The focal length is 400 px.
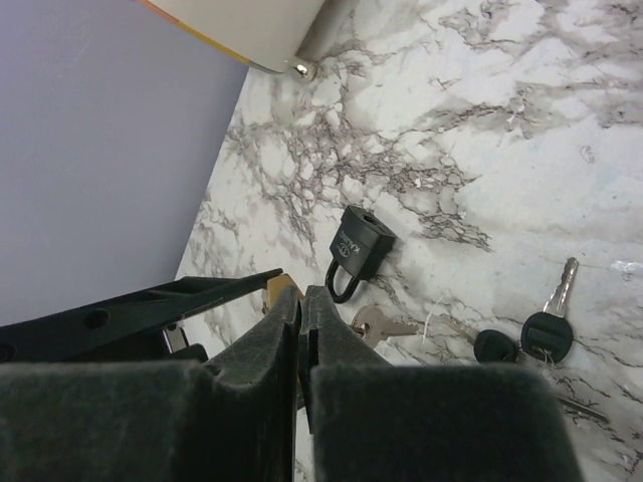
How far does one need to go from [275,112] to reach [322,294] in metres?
0.485

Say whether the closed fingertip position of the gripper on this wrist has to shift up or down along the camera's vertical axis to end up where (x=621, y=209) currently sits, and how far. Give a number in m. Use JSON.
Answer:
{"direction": "up", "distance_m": 0.037}

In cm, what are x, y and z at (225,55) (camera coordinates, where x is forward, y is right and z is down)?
(67.4, -16.8, -32.1)

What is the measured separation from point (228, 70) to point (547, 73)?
558 millimetres

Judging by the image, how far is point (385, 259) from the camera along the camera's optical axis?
35.2cm

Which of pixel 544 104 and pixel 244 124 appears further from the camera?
pixel 244 124

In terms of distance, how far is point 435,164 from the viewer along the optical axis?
1.074ft

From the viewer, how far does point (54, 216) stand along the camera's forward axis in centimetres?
65.7

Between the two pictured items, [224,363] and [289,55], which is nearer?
[224,363]

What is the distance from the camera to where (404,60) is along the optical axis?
0.379 meters

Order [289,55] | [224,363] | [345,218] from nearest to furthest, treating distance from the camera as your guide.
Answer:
[224,363], [345,218], [289,55]

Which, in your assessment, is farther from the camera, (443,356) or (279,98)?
(279,98)

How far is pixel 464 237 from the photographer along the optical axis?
29.4 centimetres

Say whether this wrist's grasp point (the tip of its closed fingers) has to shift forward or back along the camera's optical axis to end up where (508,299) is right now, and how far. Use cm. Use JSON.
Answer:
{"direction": "forward", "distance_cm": 11.1}

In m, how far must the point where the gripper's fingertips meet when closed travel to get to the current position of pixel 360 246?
0.196

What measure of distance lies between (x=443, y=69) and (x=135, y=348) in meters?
0.318

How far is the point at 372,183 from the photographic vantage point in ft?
1.256

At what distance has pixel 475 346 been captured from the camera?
265mm

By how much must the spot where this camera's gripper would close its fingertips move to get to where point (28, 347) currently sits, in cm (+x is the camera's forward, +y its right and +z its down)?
(0.4, -10.8, 2.3)

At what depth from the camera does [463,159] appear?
1.008ft

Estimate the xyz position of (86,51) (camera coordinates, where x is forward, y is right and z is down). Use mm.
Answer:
(582, -352, -285)

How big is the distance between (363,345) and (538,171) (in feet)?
0.755

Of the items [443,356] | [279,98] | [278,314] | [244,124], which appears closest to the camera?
[278,314]

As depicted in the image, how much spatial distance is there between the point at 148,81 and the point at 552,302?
0.652 meters

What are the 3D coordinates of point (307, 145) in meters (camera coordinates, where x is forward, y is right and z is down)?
(0.484, -0.019, -0.120)

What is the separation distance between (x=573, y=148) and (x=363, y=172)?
0.624ft

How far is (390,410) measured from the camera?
0.032 metres
